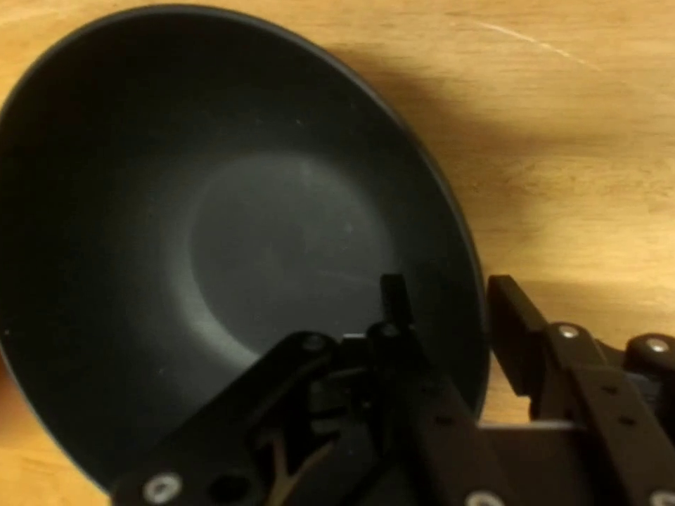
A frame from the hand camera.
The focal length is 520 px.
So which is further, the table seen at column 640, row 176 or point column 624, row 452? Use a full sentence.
Between point column 624, row 452 and the table seen at column 640, row 176, the one that lies farther from the camera is the table seen at column 640, row 176.
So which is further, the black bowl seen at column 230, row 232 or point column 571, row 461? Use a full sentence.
Between point column 571, row 461 and the black bowl seen at column 230, row 232, the one that lies farther from the camera is the black bowl seen at column 230, row 232.
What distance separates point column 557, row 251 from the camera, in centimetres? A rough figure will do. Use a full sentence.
Point column 557, row 251 is at a depth of 18 cm.
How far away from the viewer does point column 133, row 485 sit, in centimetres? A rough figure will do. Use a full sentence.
Seen from the camera, point column 133, row 485 lies at a depth of 8 cm.
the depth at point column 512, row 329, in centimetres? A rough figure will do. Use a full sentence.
Point column 512, row 329 is at a depth of 14 cm.
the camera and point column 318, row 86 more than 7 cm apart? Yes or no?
Yes
